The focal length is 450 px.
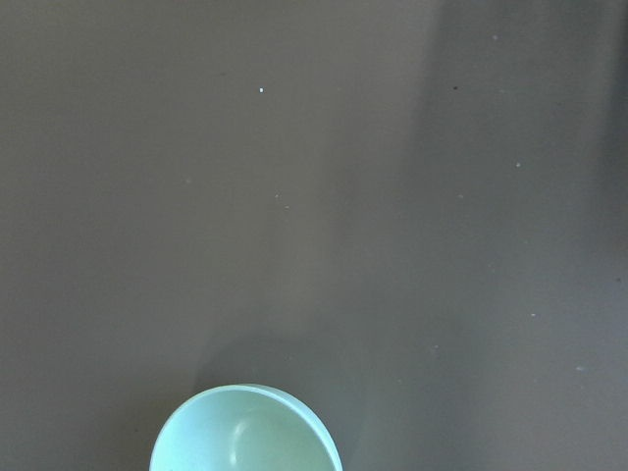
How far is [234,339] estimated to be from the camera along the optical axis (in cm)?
35.0

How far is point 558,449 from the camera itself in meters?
0.291

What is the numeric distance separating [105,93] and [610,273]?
0.412 m

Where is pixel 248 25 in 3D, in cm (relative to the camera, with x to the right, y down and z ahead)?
(-5.3, -16.7, 36.2)

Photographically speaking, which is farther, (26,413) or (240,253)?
(26,413)

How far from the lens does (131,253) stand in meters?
0.377

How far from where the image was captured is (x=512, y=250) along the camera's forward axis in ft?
1.001

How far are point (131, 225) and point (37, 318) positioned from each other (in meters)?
0.123

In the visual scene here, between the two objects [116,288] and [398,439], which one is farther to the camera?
[116,288]

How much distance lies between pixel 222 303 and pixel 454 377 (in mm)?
179

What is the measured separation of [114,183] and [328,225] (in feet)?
0.623

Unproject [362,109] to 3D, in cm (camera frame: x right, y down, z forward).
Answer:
(3.5, -9.2, 33.6)

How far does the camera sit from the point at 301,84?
1.143ft

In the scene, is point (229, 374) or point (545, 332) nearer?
point (545, 332)

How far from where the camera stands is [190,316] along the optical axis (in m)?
0.360

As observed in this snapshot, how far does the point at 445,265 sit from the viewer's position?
315 millimetres

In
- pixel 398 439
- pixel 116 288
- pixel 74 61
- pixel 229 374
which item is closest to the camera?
pixel 398 439

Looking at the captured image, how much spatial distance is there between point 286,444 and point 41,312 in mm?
245

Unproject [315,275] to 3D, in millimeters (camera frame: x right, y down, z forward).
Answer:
(0, 31, 338)

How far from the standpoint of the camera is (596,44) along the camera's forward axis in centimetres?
29.9

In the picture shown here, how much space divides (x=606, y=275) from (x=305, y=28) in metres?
0.275

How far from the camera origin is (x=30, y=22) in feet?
1.371

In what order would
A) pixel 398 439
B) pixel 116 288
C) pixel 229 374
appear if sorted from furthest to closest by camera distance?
1. pixel 116 288
2. pixel 229 374
3. pixel 398 439
